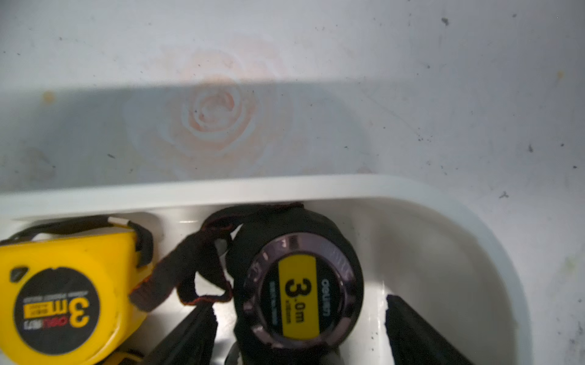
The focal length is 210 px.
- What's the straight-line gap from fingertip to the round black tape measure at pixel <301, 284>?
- 0.8 inches.
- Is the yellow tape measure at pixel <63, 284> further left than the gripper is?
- Yes.
